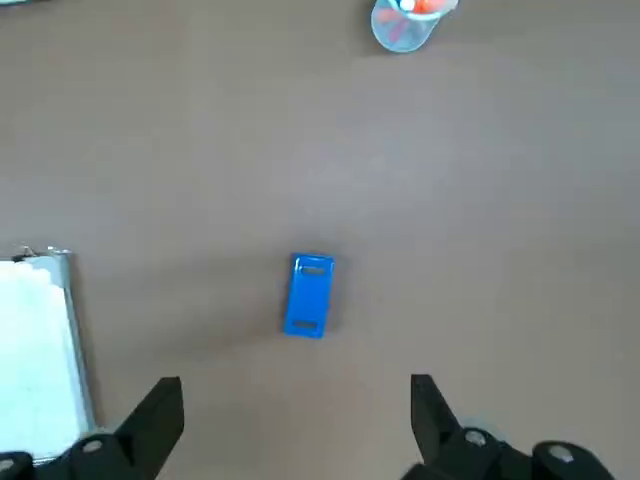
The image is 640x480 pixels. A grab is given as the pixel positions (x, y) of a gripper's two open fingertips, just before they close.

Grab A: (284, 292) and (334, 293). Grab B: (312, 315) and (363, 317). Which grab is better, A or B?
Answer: A

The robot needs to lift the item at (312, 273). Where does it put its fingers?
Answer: [[282, 289], [336, 297]]

